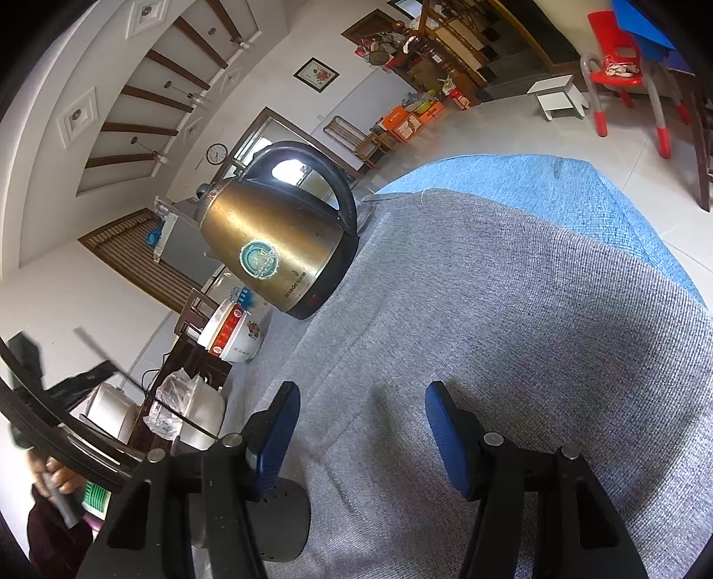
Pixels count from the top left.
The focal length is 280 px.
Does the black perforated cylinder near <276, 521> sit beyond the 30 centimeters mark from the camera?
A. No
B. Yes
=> A. No
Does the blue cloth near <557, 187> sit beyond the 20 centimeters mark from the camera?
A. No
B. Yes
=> A. No
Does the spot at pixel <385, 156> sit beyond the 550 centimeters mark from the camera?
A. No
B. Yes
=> A. No
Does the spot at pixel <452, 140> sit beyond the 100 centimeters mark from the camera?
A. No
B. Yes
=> B. Yes
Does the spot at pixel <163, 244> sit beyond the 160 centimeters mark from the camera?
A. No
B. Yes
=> B. Yes
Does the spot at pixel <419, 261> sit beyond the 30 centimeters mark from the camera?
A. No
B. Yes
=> A. No
